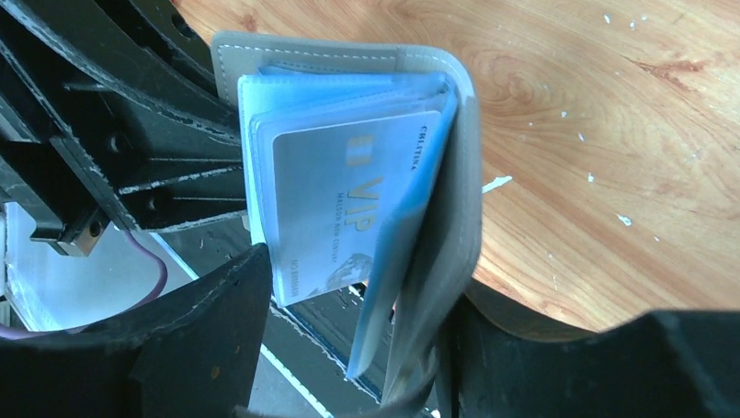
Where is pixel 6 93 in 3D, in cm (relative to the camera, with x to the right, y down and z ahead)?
(-9.6, -3.0, 10.0)

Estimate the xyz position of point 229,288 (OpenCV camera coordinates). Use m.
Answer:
(-0.035, 0.020, 0.099)

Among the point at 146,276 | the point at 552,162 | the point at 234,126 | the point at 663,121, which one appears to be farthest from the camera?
the point at 146,276

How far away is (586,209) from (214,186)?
18.1 cm

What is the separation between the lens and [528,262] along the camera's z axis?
22.7cm

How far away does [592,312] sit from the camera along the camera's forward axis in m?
0.215

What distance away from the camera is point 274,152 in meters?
0.100

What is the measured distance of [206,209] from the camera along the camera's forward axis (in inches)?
6.16

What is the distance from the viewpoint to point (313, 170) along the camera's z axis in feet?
0.355

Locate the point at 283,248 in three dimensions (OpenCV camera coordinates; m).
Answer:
(-0.028, 0.013, 0.127)

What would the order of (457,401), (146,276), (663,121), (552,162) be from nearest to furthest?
(457,401), (663,121), (552,162), (146,276)

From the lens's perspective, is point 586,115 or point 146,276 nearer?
point 586,115

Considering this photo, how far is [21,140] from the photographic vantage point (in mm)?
111

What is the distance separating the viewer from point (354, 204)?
121 mm

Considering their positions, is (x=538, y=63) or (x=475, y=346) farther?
(x=538, y=63)

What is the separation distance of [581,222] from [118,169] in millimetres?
212

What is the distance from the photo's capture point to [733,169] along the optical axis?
172mm

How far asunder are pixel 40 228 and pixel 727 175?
27.6cm

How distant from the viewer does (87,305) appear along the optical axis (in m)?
0.557

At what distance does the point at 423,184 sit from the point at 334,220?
0.031m

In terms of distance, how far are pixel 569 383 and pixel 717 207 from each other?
0.615ft

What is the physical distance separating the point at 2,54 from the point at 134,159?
4.7 cm

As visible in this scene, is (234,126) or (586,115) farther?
(586,115)
